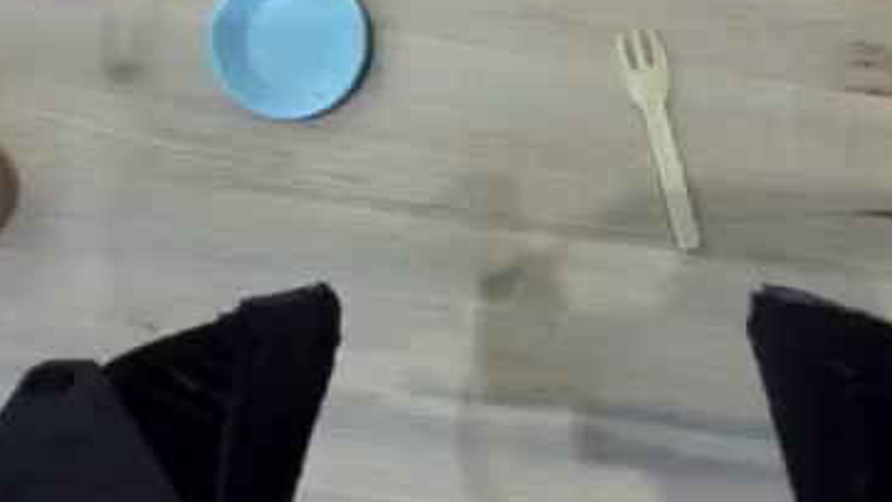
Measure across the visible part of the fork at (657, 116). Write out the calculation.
Actual size ≈ 11.4 cm
Edges: (633, 31), (695, 247)
Size in pixels = √((695 - 633)² + (247 - 31)²) = 225 px
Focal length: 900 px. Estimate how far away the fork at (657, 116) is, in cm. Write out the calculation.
Depth = focal length × actual size / size in pixels = 900 × 11.4 / 225 = 45.6 cm
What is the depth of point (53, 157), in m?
0.461
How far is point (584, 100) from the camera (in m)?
0.461
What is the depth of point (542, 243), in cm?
46.2
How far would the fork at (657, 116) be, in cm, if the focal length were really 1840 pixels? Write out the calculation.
Depth = focal length × actual size / size in pixels = 1840 × 11.4 / 225 = 93.2 cm
